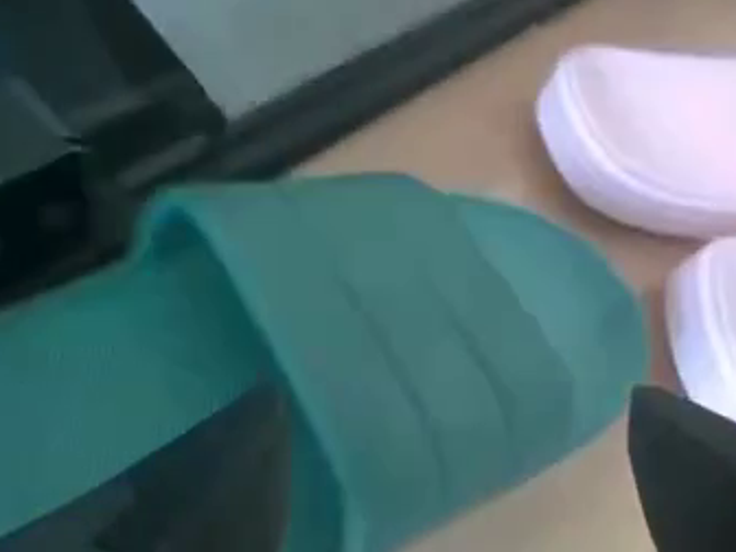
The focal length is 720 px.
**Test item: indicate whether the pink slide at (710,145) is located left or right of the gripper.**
right

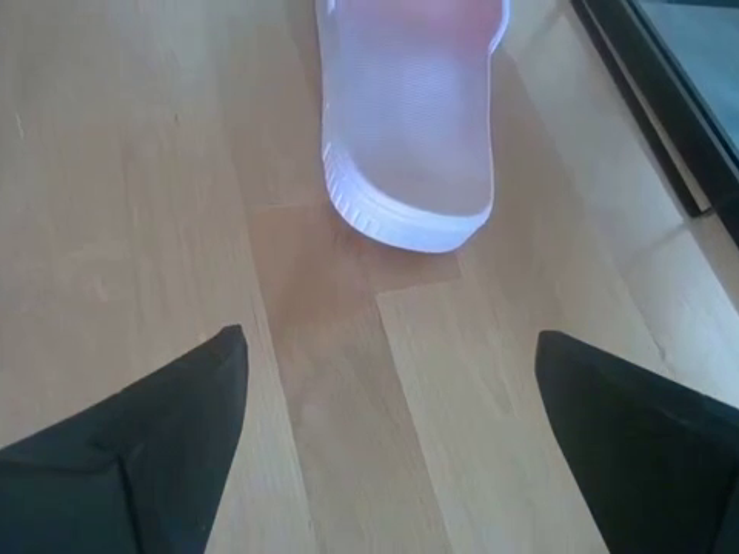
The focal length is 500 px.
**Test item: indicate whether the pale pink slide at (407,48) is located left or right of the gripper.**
right

